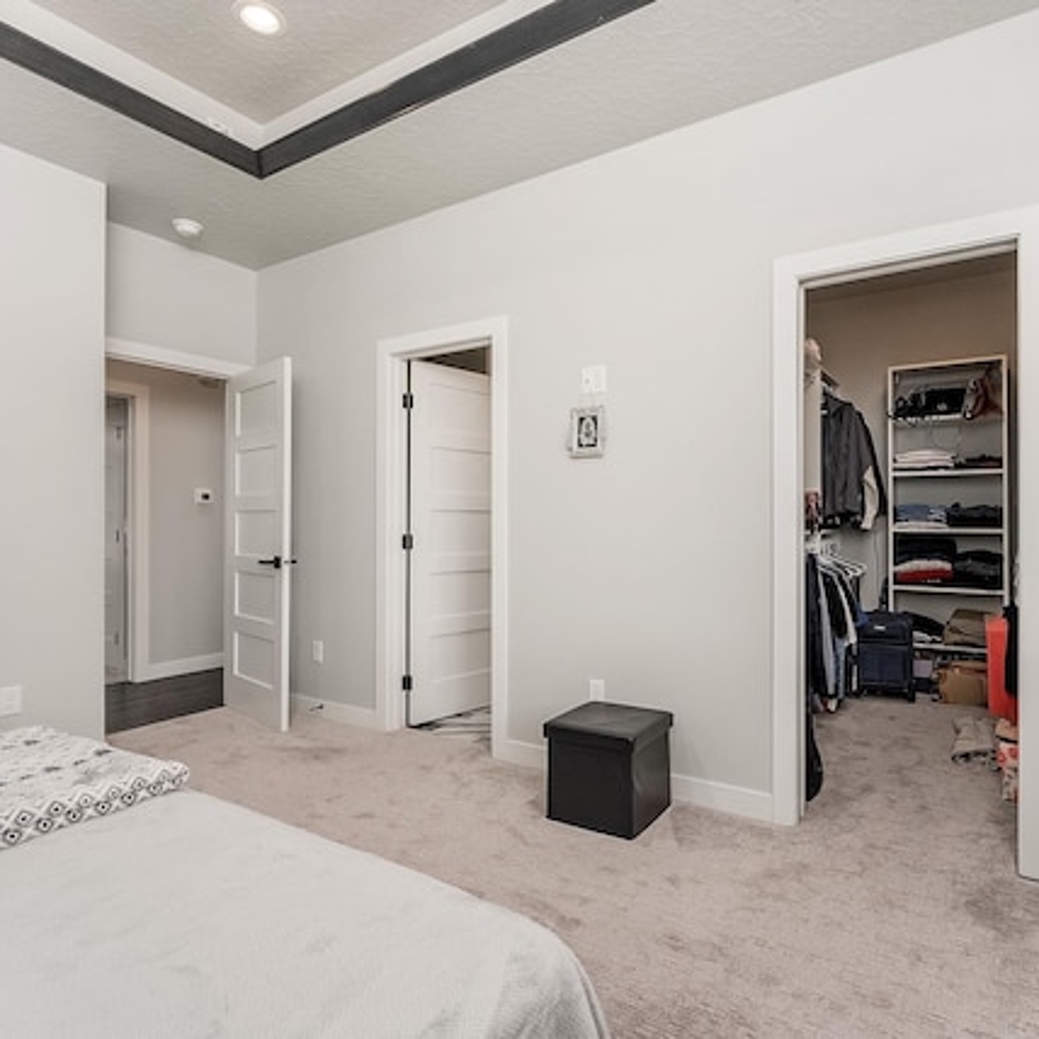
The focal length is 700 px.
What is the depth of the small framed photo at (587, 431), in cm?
305.9
